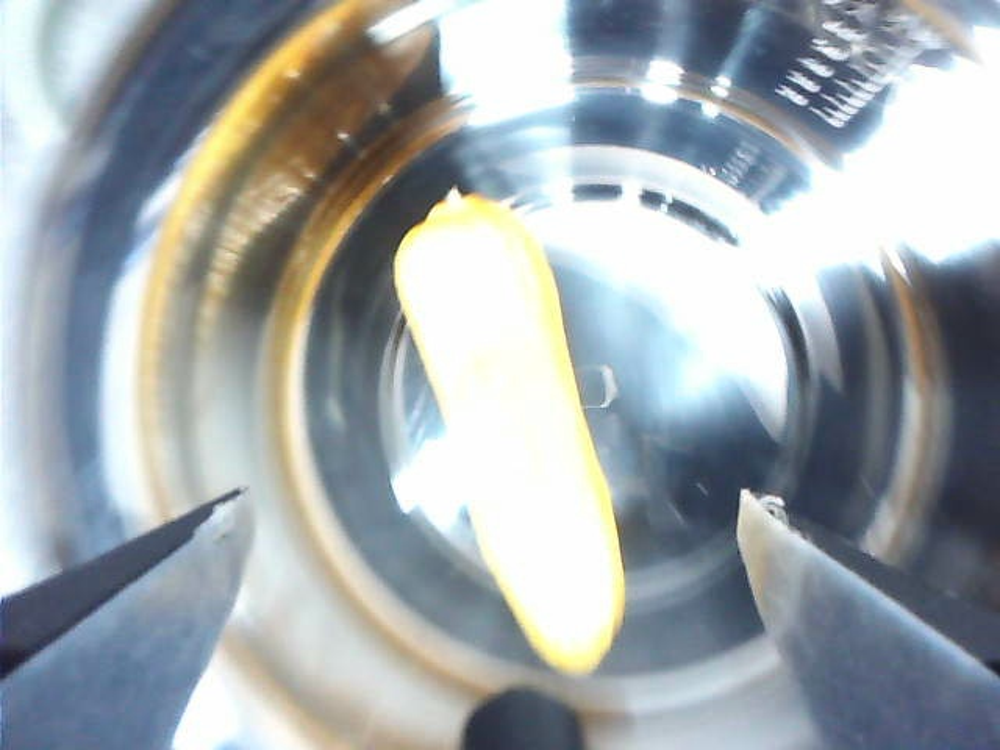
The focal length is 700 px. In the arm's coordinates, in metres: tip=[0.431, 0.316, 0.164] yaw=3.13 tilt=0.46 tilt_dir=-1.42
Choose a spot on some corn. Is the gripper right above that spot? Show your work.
Corn: at (508, 488)
Going straight down, the gripper lands at: (531, 507)
Offset right in the image ≈ -0.006 m
Offset up in the image ≈ 0.005 m
Image right, in the arm's axes = (cos(yaw), sin(yaw)) = (cos(3.13), sin(3.13)) = (-1.000, 0.012)
Image up, in the arm's axes = (-sin(yaw), cos(yaw)) = (-0.012, -1.000)
Move = offset right × image right + offset up × image up = -0.006 × (-1.000, 0.012) + 0.005 × (-0.012, -1.000) = (0.006, -0.005) m
Target = tip + move = (0.431, 0.316) + (0.006, -0.005) = (0.437, 0.311) m
Length of the move = √(0.006² + (-0.005)²) = 0.008 m
Lined up (within 0.02 m)? 0.008 < 0.02, so yes
